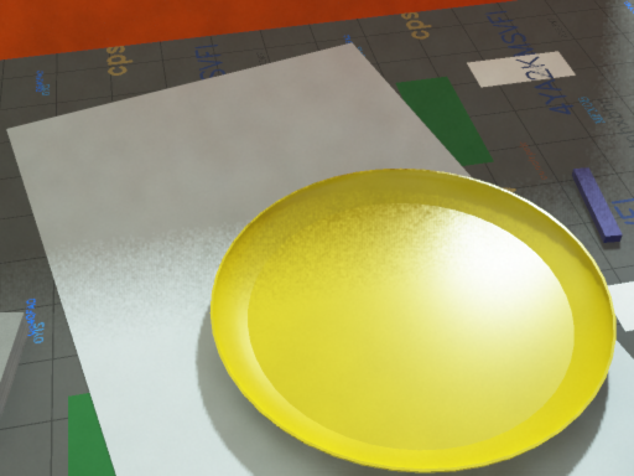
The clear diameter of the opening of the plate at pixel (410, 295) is 21.5 cm.
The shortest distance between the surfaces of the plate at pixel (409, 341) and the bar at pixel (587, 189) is 2.8 cm.
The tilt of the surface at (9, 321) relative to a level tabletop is 0 deg.
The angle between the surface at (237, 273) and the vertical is 60 deg.
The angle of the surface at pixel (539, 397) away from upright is 90 deg.
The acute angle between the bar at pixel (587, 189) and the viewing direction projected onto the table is 5 deg.
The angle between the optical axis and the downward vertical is 46 deg.
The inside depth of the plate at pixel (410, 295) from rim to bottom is 1.2 cm.
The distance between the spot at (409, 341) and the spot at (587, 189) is 17.3 cm.
